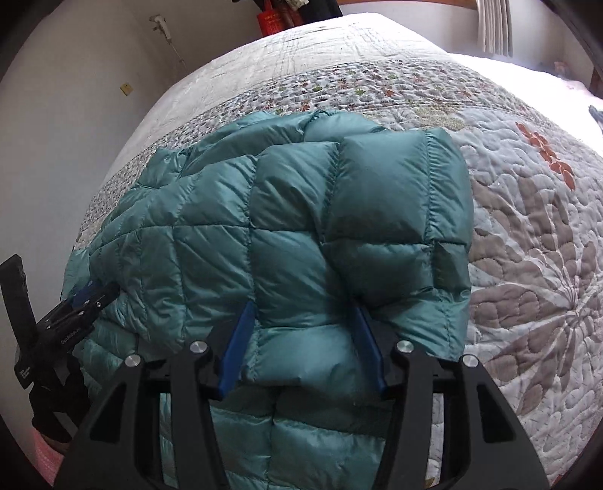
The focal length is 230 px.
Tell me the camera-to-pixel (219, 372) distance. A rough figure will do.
Roughly 0.07 meters.
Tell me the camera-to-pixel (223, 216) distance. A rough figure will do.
Roughly 0.13 meters.
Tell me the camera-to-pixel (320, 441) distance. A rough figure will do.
Roughly 0.08 meters.
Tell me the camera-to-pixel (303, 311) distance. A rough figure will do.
Roughly 0.11 meters.
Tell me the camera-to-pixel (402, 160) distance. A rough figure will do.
Roughly 0.10 meters.
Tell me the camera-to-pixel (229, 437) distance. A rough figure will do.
Roughly 0.10 meters.
